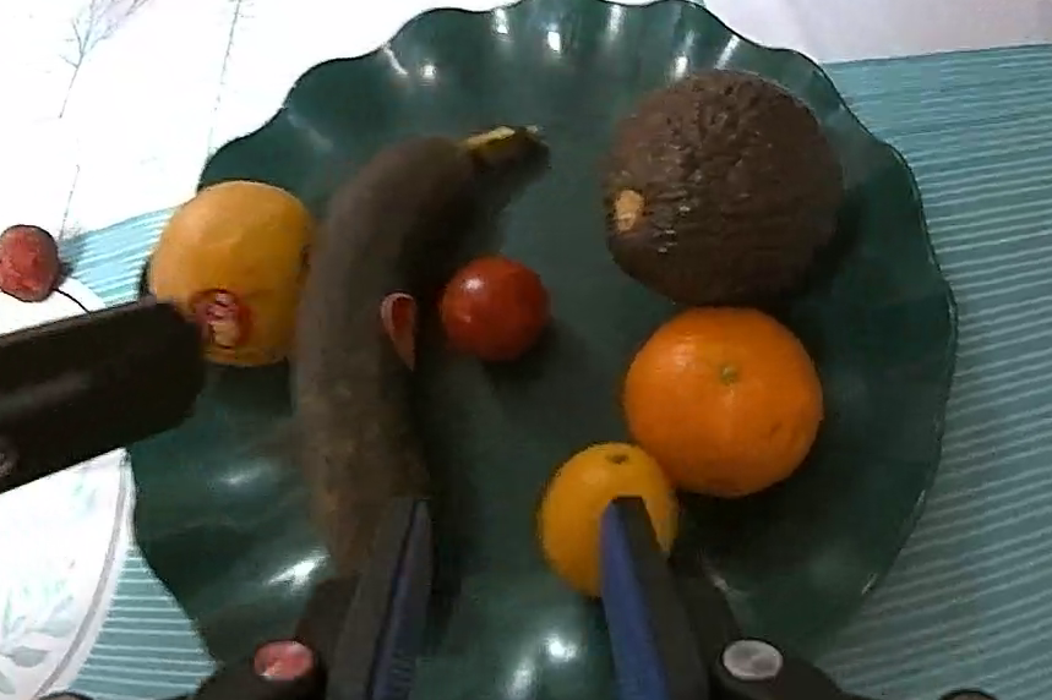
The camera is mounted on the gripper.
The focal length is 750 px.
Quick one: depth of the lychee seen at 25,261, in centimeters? 25.4
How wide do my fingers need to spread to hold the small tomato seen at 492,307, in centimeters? 2.8
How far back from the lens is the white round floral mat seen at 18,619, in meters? 0.207
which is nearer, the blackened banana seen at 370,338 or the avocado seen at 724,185 avocado
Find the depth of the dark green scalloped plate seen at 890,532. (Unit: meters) 0.145
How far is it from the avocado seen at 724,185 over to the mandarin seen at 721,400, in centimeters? 4.6
